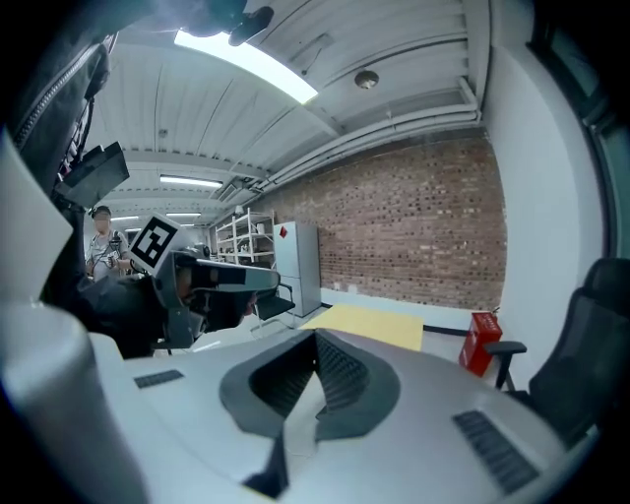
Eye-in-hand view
**Guess how far pixel x=368, y=270 is from the lens. Measure in feet. Answer in a sentence.**
Measured from the camera, pixel x=368, y=270 is 6.6 ft away.

**Find the depth of pixel x=221, y=188. Measure in feet. Answer in a sentence.**
Pixel x=221, y=188 is at a depth of 10.8 ft.

**From the camera, how far is pixel x=446, y=234 (feet)? Answer in a sentence.**
Pixel x=446, y=234 is at a depth of 4.4 ft.

**Compute the depth of pixel x=321, y=255 in camera coordinates. Measure in feet. Answer in a sentence.**
Seen from the camera, pixel x=321, y=255 lies at a depth of 8.3 ft.

